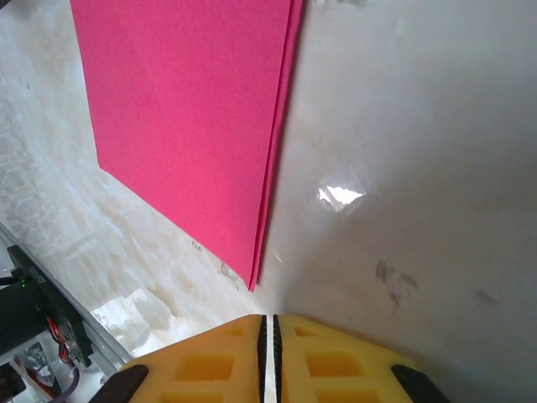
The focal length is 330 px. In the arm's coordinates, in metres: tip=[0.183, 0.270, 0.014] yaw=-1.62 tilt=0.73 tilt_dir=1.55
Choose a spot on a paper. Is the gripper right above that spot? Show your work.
Paper: pixel (187, 77)
Spot straight below the gripper: (282, 320)
Error right in the picture: about -0.032 m
Error up in the picture: about 0.064 m
Picture right, in the arm's axes = (cos(yaw), sin(yaw)) = (cos(-1.62), sin(-1.62)) = (-0.049, -0.999)
Picture up, in the arm's axes = (-sin(yaw), cos(yaw)) = (0.999, -0.049)
Move = error right * picture right + error up * picture up = -0.032 * (-0.049, -0.999) + 0.064 * (0.999, -0.049) = (0.066, 0.029) m
New position = tip + move = (0.183, 0.270) + (0.066, 0.029) = (0.249, 0.299) m
Length of the move = sqrt(0.066^2 + 0.029^2) = 0.072 m
Lined up (within 0.02 m)? 0.072 >= 0.02, so no
